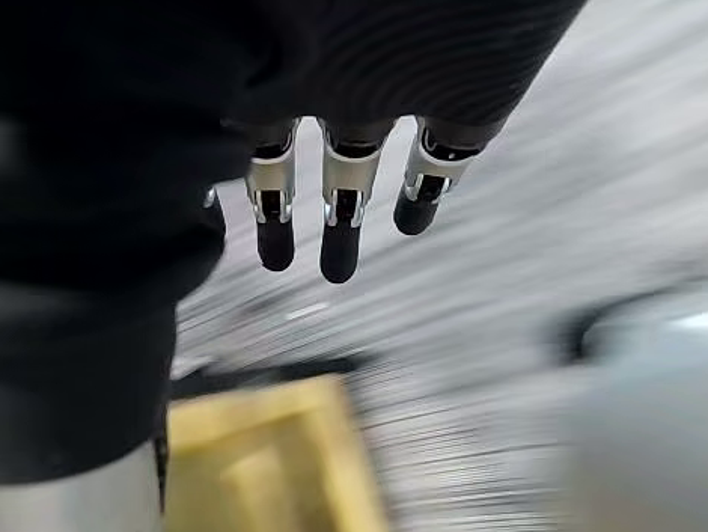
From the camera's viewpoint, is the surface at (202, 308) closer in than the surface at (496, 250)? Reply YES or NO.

NO.

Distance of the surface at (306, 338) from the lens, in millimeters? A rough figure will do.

686

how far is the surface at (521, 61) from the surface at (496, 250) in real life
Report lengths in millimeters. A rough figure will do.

532

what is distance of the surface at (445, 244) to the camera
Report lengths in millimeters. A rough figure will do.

613

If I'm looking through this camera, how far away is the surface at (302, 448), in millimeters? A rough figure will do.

557

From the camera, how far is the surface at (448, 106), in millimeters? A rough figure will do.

84

